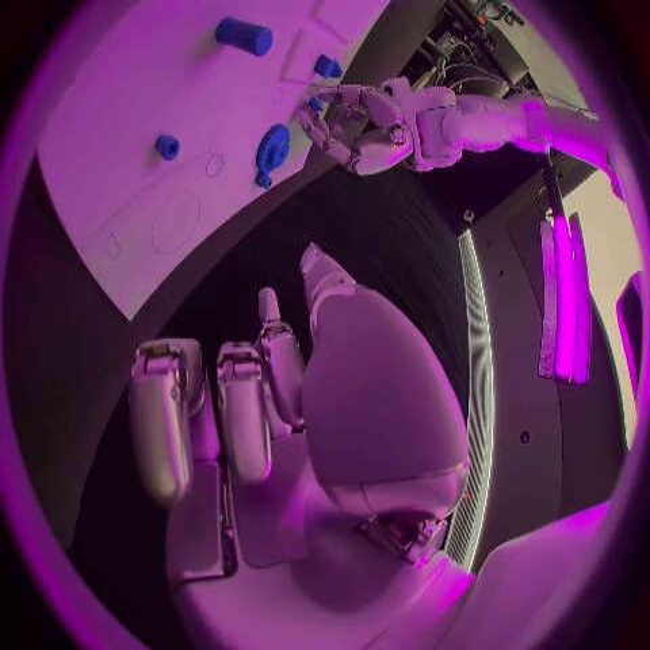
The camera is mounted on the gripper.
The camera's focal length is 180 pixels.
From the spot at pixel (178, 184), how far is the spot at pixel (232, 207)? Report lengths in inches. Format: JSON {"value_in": 4.5}
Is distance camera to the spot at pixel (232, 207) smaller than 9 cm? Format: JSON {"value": false}
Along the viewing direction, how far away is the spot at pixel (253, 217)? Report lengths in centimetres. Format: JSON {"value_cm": 31.4}
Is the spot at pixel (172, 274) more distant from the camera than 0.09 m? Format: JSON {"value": true}
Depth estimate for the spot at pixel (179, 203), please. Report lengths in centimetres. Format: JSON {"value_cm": 13.2}
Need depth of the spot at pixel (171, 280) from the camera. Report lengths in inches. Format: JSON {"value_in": 7.7}
